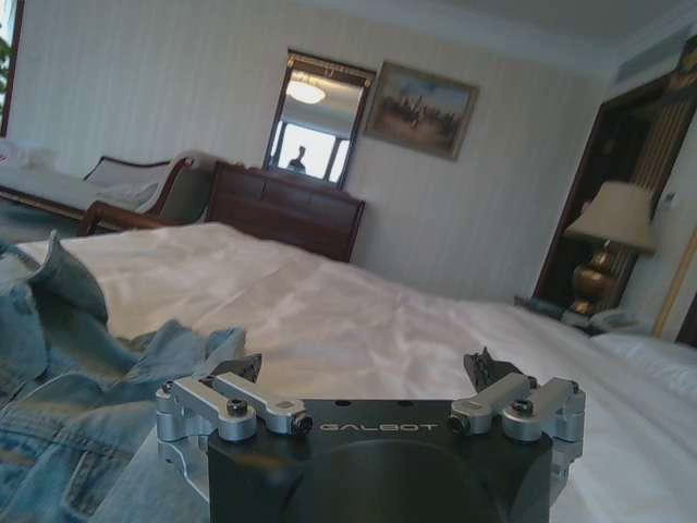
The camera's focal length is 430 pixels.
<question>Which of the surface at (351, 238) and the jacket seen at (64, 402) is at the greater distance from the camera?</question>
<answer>the surface at (351, 238)</answer>
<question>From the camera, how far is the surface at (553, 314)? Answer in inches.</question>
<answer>85.8 in</answer>
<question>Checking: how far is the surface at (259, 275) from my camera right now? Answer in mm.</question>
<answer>1124 mm</answer>
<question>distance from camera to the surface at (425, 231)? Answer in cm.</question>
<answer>363.4 cm</answer>
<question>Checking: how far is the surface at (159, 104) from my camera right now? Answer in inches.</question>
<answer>143.9 in</answer>
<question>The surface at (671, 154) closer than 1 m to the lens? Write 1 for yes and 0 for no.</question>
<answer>0</answer>
